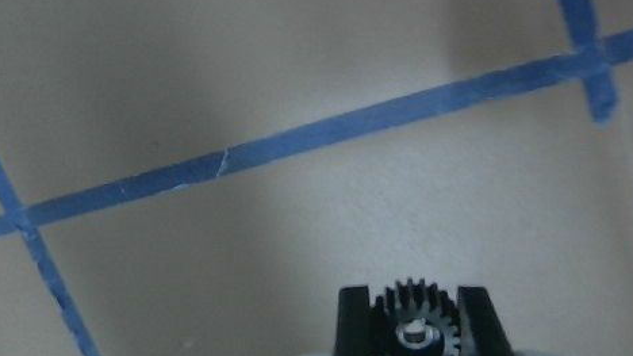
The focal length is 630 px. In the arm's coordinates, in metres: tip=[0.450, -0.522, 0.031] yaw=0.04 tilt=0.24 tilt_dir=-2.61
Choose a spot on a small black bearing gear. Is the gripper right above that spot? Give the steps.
Small black bearing gear: pixel (415, 324)
Where the gripper would land: (412, 326)
Gap right in the image ≈ 0.003 m
Gap up in the image ≈ 0.011 m
Image right, in the arm's axes = (cos(yaw), sin(yaw)) = (cos(0.04), sin(0.04)) = (0.999, 0.040)
Image up, in the arm's axes = (-sin(yaw), cos(yaw)) = (-0.040, 0.999)
Move = gap right · image right + gap up · image up = 0.003 · (0.999, 0.040) + 0.011 · (-0.040, 0.999) = (0.003, 0.011) m
Goal = tip + move = (0.450, -0.522) + (0.003, 0.011) = (0.453, -0.511) m
Distance to move = √(0.003² + 0.011²) = 0.011 m
Lined up (within 0.02 m)? 0.011 < 0.02, so yes
